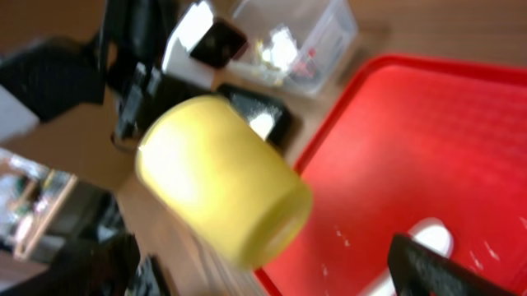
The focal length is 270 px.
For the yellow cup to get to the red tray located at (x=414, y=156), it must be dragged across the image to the right.
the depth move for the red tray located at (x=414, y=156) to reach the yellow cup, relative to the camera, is closer
